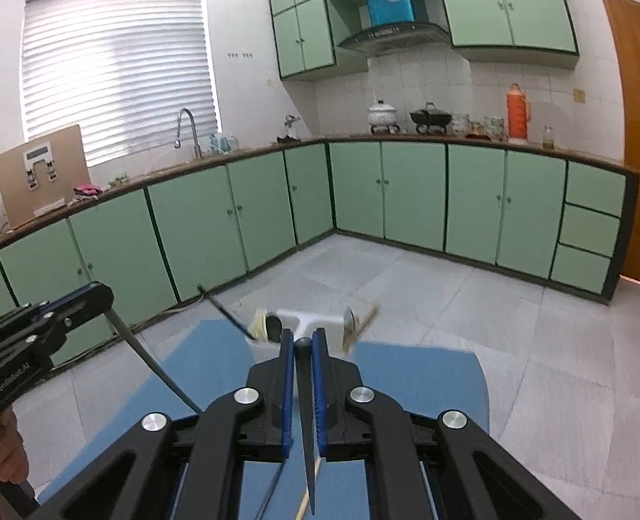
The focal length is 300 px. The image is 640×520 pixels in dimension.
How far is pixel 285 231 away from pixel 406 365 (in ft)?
5.437

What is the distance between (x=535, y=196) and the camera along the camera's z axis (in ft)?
4.249

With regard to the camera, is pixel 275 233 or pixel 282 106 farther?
pixel 282 106

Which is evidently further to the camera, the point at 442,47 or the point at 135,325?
the point at 442,47

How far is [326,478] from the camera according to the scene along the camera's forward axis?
30.8 cm

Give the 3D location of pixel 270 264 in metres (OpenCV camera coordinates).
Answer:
(-0.348, 0.032, 2.076)

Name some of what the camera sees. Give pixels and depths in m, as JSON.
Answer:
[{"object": "white holder", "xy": [302, 319], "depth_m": 0.429}, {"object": "blue mat", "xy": [424, 392], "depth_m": 0.422}]

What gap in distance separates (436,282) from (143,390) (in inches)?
61.80

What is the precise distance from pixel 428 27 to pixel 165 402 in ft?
6.926

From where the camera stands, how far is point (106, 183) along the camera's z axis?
152.0 centimetres

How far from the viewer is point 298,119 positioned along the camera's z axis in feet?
8.217

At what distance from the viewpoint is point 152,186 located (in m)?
1.314

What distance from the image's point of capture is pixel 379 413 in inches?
2.71

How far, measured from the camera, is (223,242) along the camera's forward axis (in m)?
1.693

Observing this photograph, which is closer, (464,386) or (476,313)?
(464,386)

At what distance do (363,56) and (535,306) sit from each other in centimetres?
224.2

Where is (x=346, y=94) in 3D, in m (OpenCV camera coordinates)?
(0.262, -1.509, 2.446)

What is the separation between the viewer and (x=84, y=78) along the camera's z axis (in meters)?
1.184
